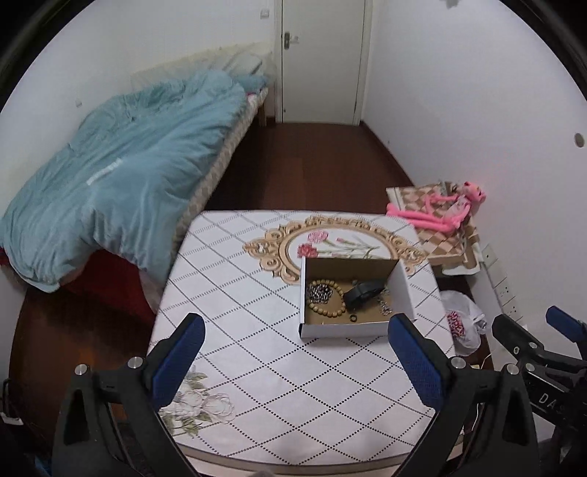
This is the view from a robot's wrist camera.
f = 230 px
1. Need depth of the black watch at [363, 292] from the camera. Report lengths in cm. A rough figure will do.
approximately 35cm
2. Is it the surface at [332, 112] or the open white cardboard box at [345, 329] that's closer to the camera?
the open white cardboard box at [345, 329]
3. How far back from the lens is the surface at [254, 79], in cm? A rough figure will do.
approximately 145cm
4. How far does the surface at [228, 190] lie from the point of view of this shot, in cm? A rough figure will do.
approximately 134cm
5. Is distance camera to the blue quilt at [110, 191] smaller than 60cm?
yes
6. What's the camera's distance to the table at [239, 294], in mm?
approximately 403mm
